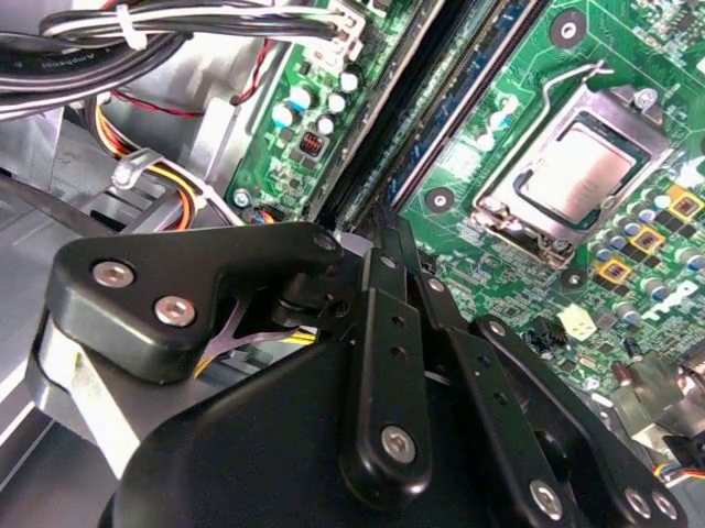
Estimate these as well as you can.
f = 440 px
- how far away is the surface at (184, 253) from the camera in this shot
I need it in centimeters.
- About 9.0 centimeters from the camera.
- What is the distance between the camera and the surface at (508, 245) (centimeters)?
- Depth: 19.4 centimeters.
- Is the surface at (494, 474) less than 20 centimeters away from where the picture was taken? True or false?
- True
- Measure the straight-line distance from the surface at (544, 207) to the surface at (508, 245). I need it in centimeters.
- They're about 2.4 centimeters apart.
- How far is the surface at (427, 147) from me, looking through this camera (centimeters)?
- 16.9 centimeters, roughly.
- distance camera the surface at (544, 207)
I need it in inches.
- The depth is 7.0 inches.
